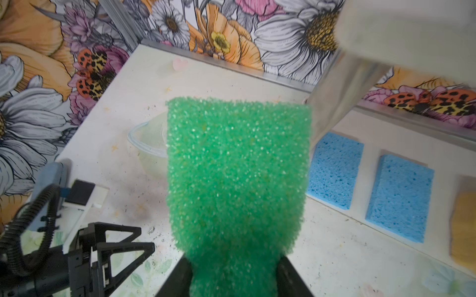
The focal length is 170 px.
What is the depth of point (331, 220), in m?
0.349
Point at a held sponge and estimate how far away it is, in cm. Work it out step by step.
Position in the image: (237, 167)
Edge pixels: (167, 195), (304, 200)
Size in pixels = sqrt((304 - 167)^2 + (200 - 195)^2) = 137 px
Physical size: about 6.8 cm
Depth = focal length * physical size / size in pixels = 170 * 6.8 / 137 = 8.4 cm
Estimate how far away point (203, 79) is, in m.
0.502
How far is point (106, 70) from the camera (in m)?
0.579
